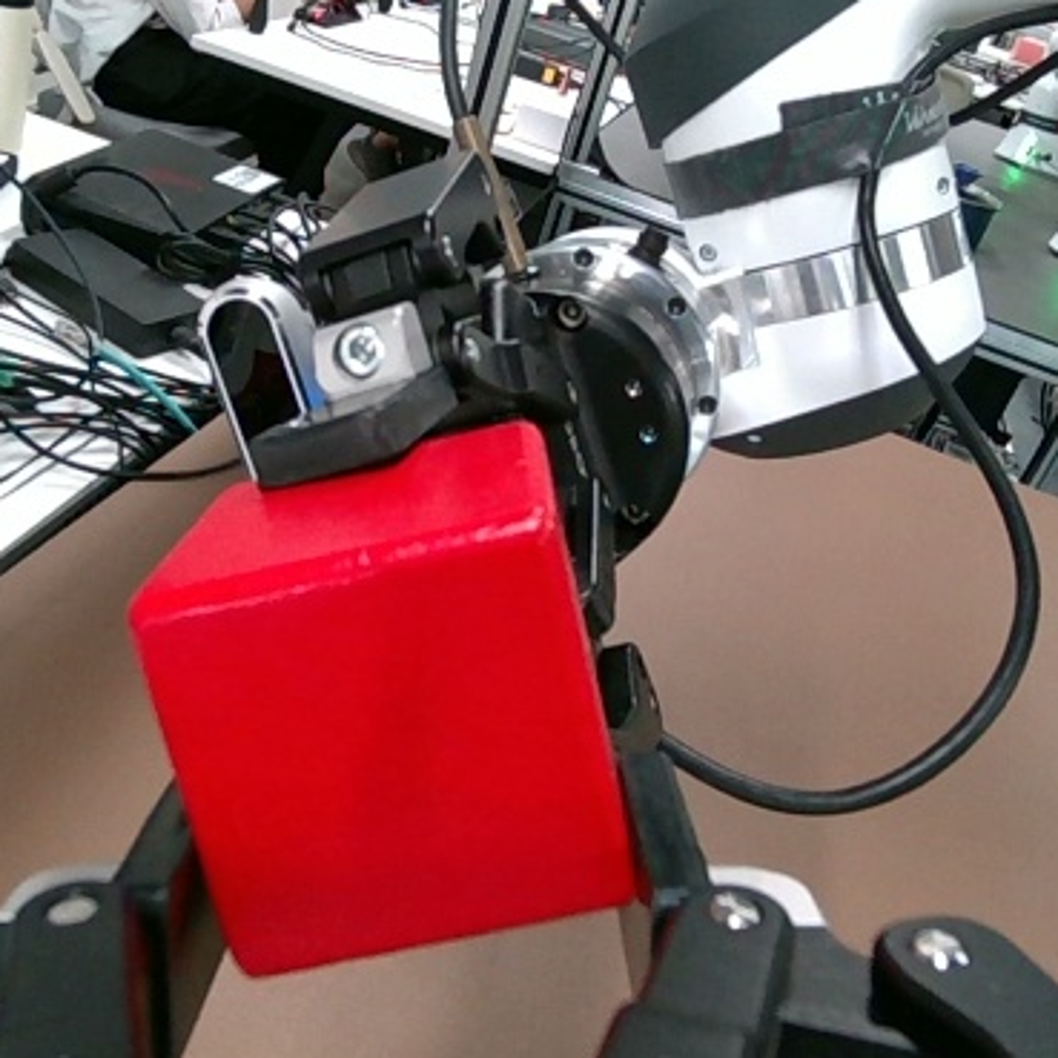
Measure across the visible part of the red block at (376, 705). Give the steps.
Real size ≈ 4.9 cm
Endpoints: (170, 752), (590, 657)
Size in the image = √((590 - 170)² + (752 - 657)²) = 431 px
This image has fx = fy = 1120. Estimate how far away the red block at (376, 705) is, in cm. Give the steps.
Depth = focal length × real size / size in the image = 1120 × 4.9 / 431 = 12.7 cm
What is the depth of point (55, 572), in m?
0.72
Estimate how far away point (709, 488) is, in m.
1.05
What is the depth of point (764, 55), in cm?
33.2
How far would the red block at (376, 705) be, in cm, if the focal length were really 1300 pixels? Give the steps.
Depth = focal length × real size / size in the image = 1300 × 4.9 / 431 = 14.8 cm
